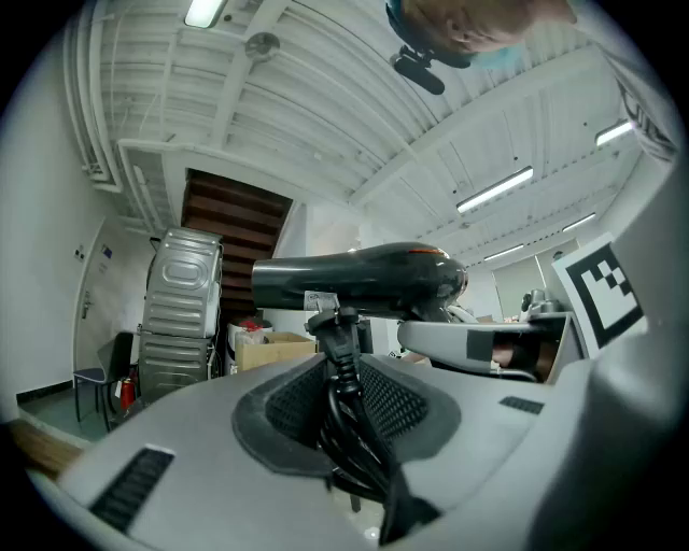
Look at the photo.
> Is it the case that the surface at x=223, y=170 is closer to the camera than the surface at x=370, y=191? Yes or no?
yes
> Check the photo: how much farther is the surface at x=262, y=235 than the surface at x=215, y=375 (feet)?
4
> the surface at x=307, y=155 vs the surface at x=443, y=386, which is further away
surface at x=307, y=155
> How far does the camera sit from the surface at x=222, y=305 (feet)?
8
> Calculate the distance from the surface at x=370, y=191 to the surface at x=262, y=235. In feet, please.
5
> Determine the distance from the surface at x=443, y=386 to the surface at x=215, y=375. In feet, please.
5
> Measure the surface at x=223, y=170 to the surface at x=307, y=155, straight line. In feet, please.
3
